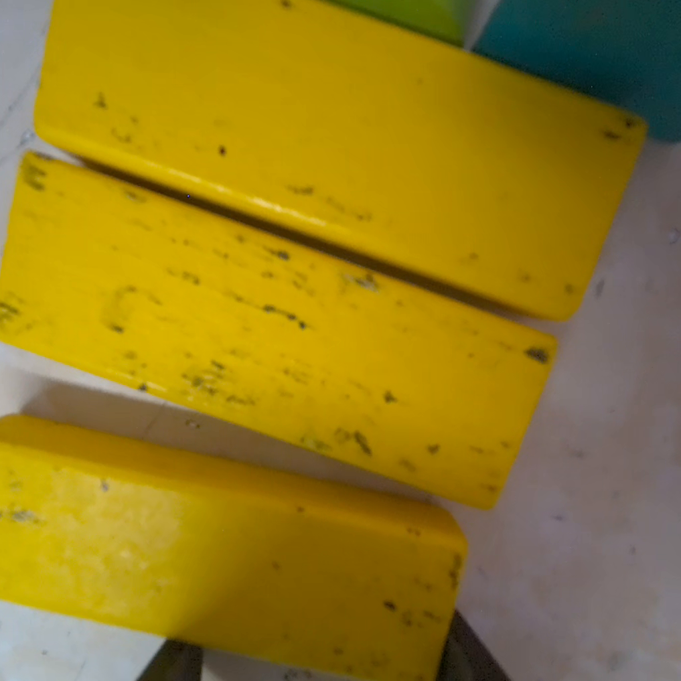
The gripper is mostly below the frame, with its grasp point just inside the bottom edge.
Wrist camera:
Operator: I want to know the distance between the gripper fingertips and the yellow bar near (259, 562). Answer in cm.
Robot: 2.8
